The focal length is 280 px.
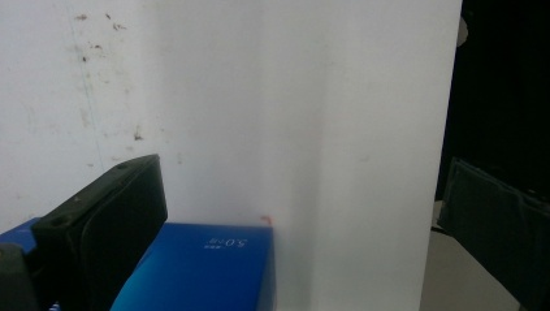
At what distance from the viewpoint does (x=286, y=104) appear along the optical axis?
0.750ft

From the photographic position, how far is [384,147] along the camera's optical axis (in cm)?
23.1

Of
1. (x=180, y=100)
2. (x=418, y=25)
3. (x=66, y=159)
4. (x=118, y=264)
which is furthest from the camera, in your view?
(x=66, y=159)

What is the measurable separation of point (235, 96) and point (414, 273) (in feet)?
0.749

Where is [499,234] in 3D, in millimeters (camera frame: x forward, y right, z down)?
(71, 57, 20)

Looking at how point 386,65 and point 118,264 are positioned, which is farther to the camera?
point 386,65

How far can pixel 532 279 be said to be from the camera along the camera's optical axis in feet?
0.208

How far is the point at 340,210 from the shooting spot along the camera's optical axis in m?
0.250

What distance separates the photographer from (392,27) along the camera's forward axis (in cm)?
20.6

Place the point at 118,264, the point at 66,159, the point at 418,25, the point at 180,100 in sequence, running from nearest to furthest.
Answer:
the point at 118,264
the point at 418,25
the point at 180,100
the point at 66,159

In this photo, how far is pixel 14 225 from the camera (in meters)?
0.290

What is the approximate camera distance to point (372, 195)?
9.60 inches

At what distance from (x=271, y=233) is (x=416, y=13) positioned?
0.208 meters

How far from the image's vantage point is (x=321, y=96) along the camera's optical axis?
224mm

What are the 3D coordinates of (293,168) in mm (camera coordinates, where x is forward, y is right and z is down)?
(243, 16, 11)

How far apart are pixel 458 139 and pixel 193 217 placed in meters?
0.315

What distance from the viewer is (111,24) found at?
223mm

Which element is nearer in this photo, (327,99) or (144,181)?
(144,181)

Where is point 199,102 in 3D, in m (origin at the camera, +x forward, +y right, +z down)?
(0.235, -0.063, -0.044)

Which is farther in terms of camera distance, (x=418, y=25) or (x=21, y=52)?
(x=21, y=52)

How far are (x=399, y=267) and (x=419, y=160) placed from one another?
0.342ft

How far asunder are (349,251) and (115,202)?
9.22 inches

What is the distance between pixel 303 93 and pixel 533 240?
0.589ft
